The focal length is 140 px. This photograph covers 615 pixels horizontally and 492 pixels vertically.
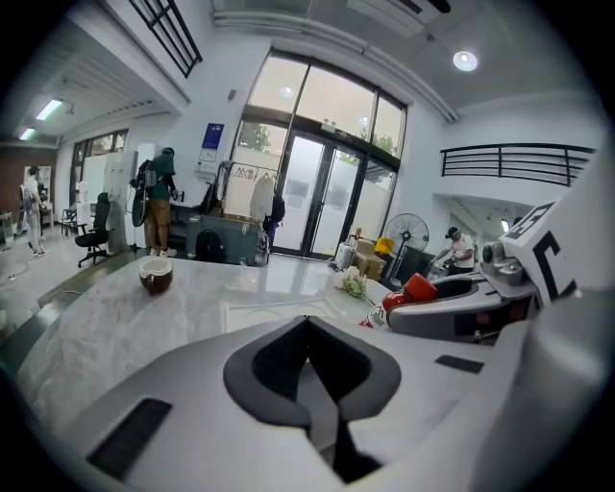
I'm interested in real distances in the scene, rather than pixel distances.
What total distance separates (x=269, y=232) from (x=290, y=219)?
0.557 meters

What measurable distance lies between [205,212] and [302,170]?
1851mm

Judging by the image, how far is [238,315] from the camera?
23.8cm

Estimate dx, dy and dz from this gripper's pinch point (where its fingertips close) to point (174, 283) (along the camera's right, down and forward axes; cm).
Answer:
(-40.4, 6.2, 23.1)

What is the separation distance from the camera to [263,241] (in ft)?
7.537

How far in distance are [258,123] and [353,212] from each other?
2.558m

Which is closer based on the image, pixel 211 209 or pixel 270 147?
pixel 211 209

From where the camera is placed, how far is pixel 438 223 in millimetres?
3272

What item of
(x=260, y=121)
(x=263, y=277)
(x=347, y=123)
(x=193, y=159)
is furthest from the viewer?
(x=347, y=123)

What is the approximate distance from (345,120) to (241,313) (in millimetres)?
3593

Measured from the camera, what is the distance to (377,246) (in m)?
2.980

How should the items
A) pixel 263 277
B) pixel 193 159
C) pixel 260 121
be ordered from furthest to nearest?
pixel 260 121 → pixel 193 159 → pixel 263 277

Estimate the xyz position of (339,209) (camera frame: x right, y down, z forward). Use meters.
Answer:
(0.696, -0.750, 2.942)

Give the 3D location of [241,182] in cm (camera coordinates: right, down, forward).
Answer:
(-111.6, -110.3, 227.5)

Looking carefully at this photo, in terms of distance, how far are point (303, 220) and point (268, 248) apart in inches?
36.31

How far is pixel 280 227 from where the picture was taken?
9.222 ft

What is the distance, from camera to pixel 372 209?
10.154 feet

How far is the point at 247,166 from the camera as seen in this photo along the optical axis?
2083 millimetres

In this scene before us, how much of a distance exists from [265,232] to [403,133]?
13.001ft

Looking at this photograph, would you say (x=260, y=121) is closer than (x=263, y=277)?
No

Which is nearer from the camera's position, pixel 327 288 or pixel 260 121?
pixel 327 288

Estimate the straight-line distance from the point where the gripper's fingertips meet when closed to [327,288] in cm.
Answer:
49.3

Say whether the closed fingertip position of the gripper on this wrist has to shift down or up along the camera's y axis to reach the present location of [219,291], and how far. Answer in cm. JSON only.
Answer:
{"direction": "down", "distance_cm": 8.4}

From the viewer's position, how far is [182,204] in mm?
1722

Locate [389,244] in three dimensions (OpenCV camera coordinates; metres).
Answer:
(1.733, -0.026, 2.782)

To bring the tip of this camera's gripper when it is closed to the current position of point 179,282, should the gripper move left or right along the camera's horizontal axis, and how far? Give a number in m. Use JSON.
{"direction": "left", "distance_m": 0.400}

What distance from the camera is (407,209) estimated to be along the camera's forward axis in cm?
293.9
